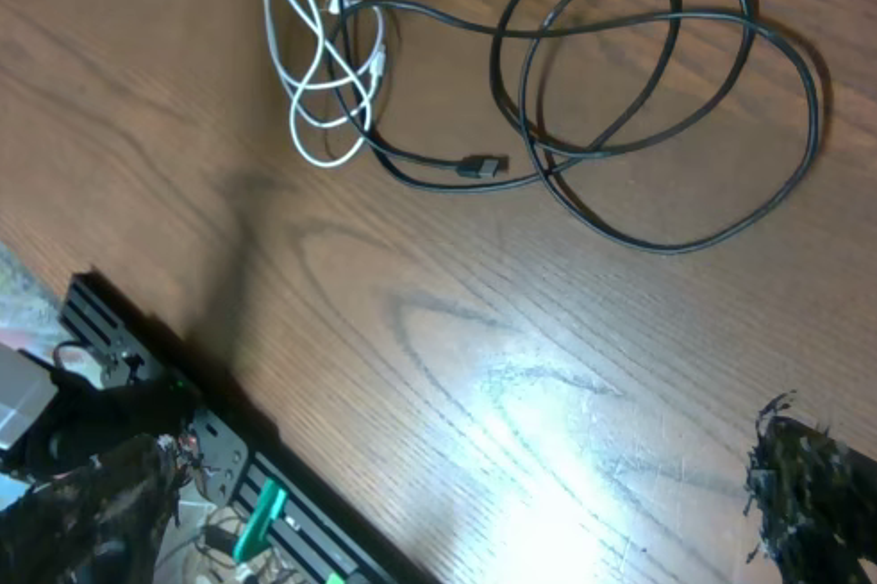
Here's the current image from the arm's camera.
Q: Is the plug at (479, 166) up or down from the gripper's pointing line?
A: down
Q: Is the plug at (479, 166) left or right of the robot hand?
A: right
